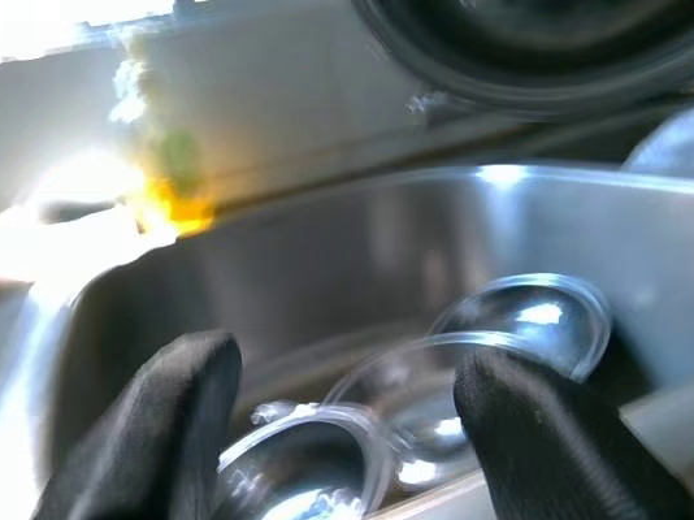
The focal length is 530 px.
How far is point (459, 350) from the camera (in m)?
0.482
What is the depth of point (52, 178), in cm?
55.2
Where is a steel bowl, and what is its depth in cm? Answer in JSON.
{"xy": [559, 312], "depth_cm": 49.7}
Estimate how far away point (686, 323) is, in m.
0.399
